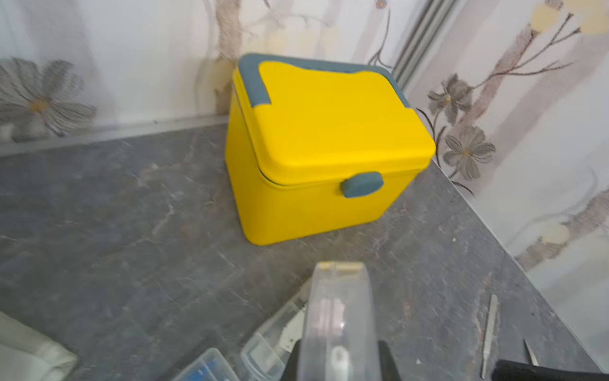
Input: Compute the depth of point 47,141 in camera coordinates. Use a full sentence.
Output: The camera sees point 47,141 at a depth of 37.5 centimeters.
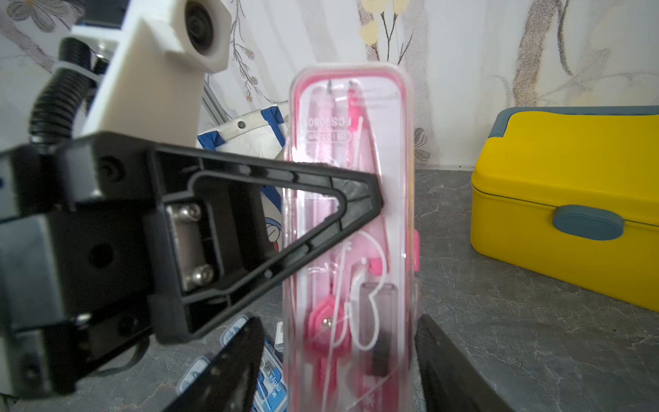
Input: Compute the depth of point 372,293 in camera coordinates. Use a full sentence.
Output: The camera sees point 372,293 at a depth of 8.7 centimeters.
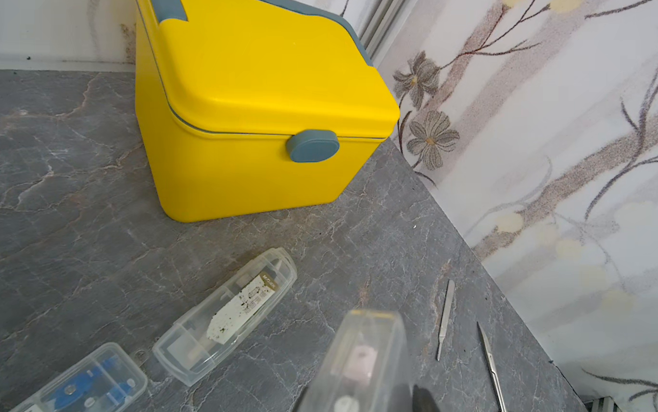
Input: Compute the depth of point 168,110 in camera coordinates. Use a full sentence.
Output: The camera sees point 168,110 at a depth of 23.7 centimeters.
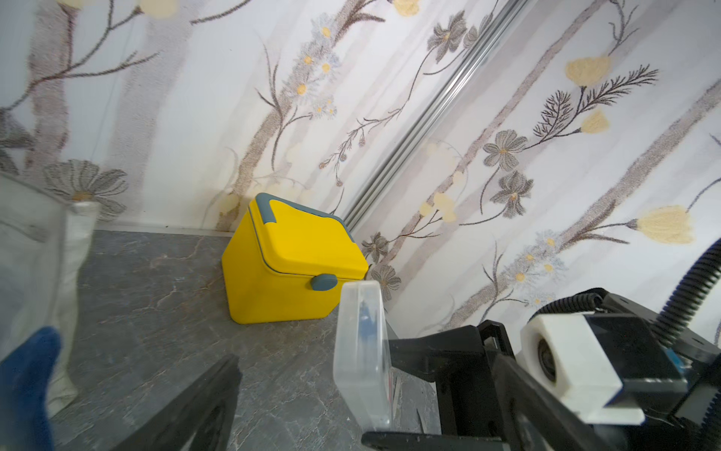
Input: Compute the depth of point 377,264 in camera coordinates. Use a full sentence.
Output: The camera sees point 377,264 at a depth of 78.1 centimeters.
